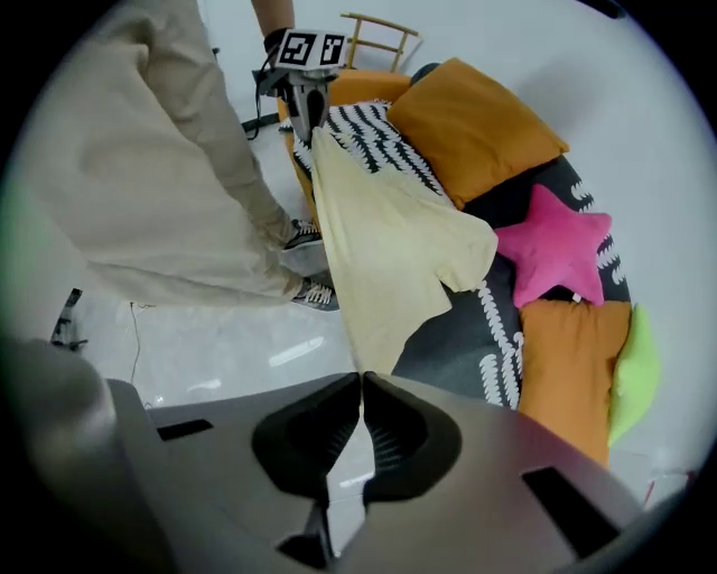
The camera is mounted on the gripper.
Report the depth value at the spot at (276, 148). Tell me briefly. Roughly 38.0 in.
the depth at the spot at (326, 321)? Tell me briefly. About 29.6 in.
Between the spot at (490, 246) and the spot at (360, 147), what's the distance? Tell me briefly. Just about 17.9 in.
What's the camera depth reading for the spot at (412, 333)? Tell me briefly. Approximately 13.5 in.
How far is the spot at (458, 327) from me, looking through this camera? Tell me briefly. Depth: 13.7 in.
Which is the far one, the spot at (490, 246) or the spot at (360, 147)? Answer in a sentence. It's the spot at (360, 147).
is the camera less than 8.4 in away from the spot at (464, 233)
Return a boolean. False
